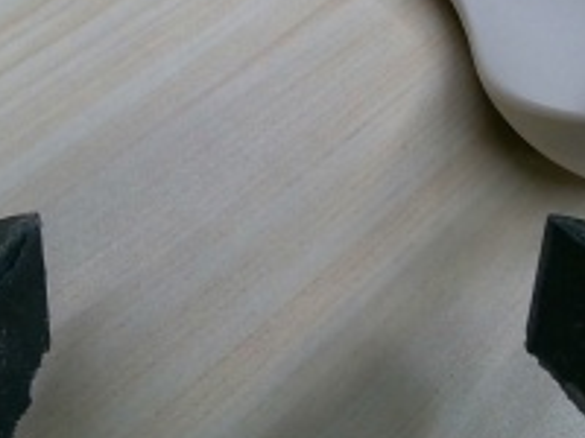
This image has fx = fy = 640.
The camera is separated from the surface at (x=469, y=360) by 0.123m.
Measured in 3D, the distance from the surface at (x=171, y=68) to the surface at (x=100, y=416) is 0.074m.
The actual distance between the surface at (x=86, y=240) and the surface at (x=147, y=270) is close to 0.013m.
